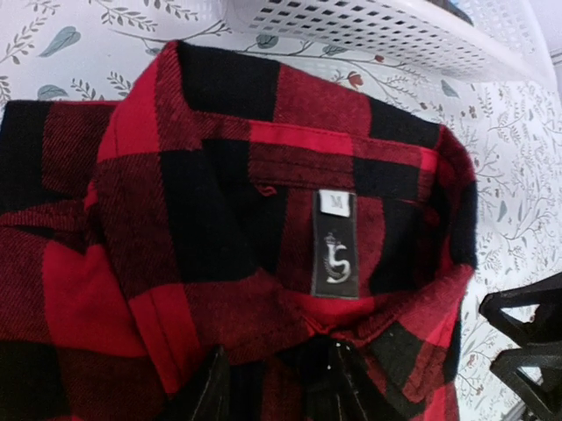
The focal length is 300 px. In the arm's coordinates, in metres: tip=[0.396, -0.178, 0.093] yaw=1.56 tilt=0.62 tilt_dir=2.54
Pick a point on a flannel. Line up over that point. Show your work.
Flannel: at (156, 246)
Going straight down, the gripper lands at: (279, 357)
Error right in the image: about -0.038 m
Error up in the image: about 0.041 m
Image right, in the arm's axes = (cos(yaw), sin(yaw)) = (cos(1.56), sin(1.56)) = (0.011, 1.000)
Image up, in the arm's axes = (-sin(yaw), cos(yaw)) = (-1.000, 0.011)
Move = error right * image right + error up * image up = -0.038 * (0.011, 1.000) + 0.041 * (-1.000, 0.011) = (-0.041, -0.038) m
Target = tip + move = (0.396, -0.178) + (-0.041, -0.038) = (0.355, -0.216) m
Distance to move = sqrt((-0.041)^2 + (-0.038)^2) = 0.056 m
Already lined up (within 0.02 m)? 0.056 >= 0.02, so no
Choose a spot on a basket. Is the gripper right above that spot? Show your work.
Basket: at (416, 32)
Going straight down, the gripper lands at: (279, 357)
Error right in the image: about 0.103 m
Error up in the image: about 0.168 m
Image right, in the arm's axes = (cos(yaw), sin(yaw)) = (cos(1.56), sin(1.56)) = (0.011, 1.000)
Image up, in the arm's axes = (-sin(yaw), cos(yaw)) = (-1.000, 0.011)
Move = error right * image right + error up * image up = 0.103 * (0.011, 1.000) + 0.168 * (-1.000, 0.011) = (-0.167, 0.105) m
Target = tip + move = (0.396, -0.178) + (-0.167, 0.105) = (0.229, -0.073) m
Distance to move = sqrt((-0.167)^2 + 0.105^2) = 0.197 m
Lined up (within 0.02 m)? 0.197 >= 0.02, so no
